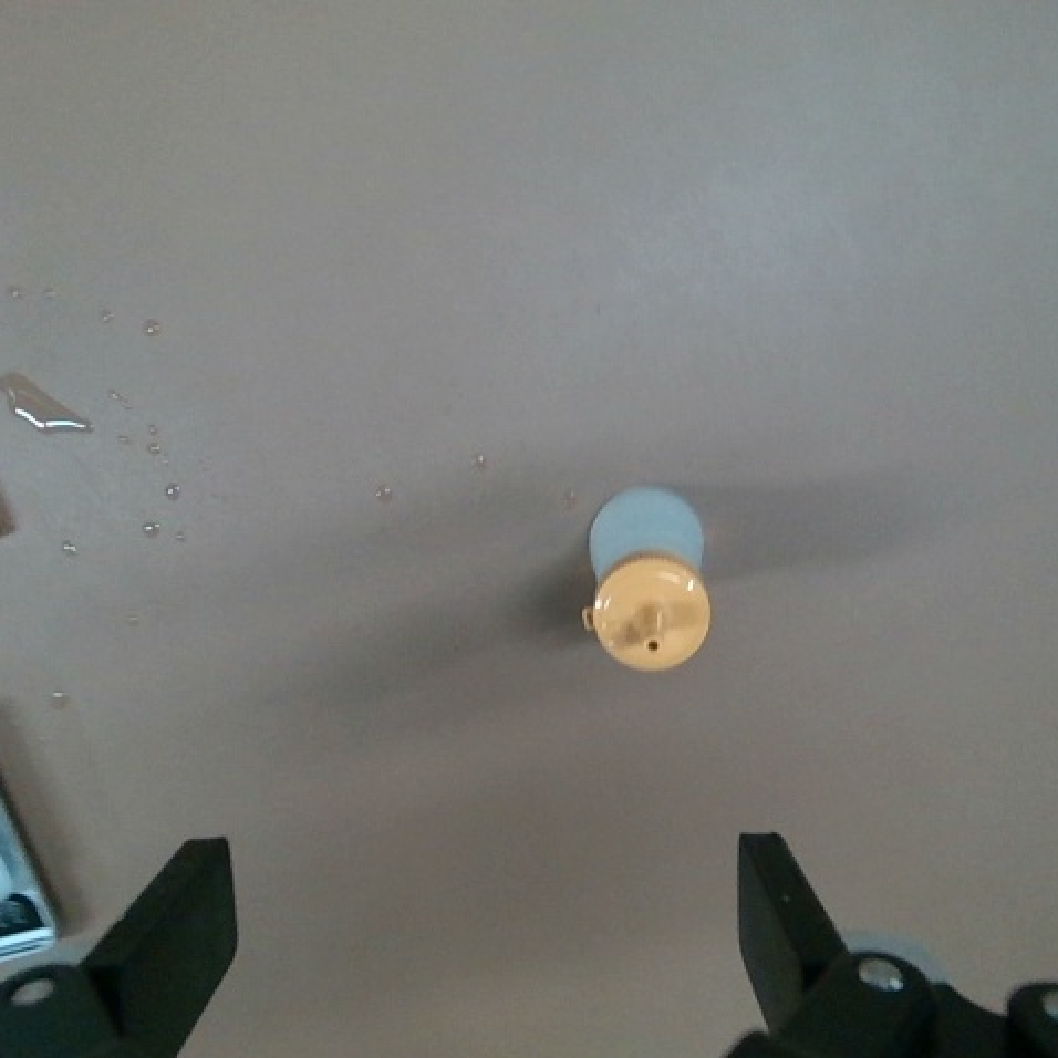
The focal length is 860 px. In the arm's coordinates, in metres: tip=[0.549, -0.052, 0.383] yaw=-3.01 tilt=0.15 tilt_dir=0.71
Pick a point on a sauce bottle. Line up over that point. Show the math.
Sauce bottle: pixel (649, 578)
Where the gripper would land: (598, 508)
Offset right in the picture ≈ 0.032 m
Offset up in the picture ≈ -0.004 m
Picture right, in the arm's axes = (cos(yaw), sin(yaw)) = (cos(-3.01), sin(-3.01)) = (-0.991, -0.131)
Picture up, in the arm's axes = (-sin(yaw), cos(yaw)) = (0.131, -0.991)
Move = offset right * picture right + offset up * picture up = 0.032 * (-0.991, -0.131) + (-0.004) * (0.131, -0.991) = (-0.032, 0.000) m
Goal = tip + move = (0.549, -0.052) + (-0.032, 0.000) = (0.517, -0.052) m
Length of the move = sqrt((-0.032)^2 + 0.000^2) = 0.032 m
Already lined up (within 0.02 m)? 0.032 >= 0.02, so no
